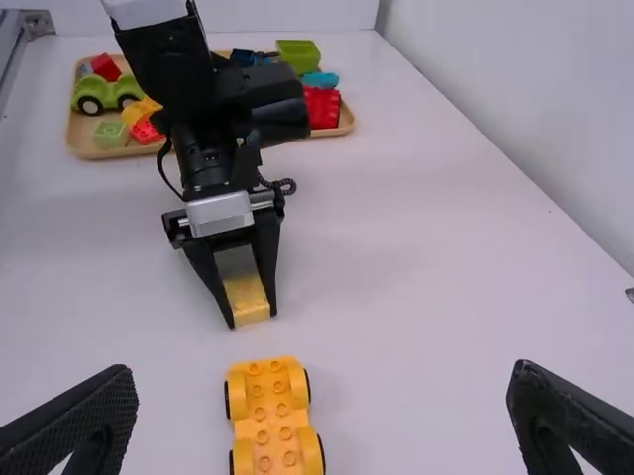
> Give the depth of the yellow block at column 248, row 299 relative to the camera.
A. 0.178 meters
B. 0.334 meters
B.
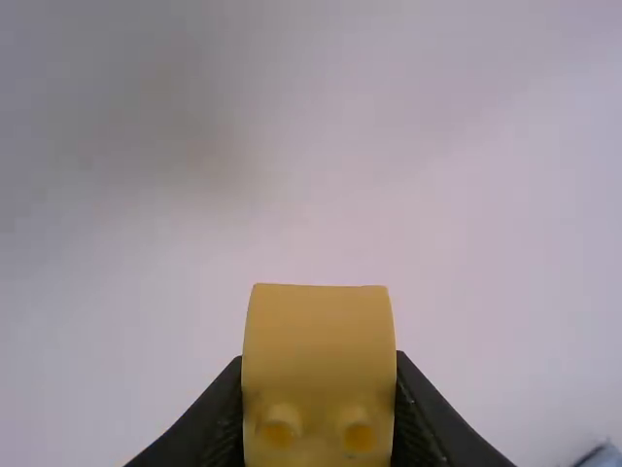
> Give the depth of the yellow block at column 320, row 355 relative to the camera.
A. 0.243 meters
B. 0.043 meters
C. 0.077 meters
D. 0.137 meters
C.
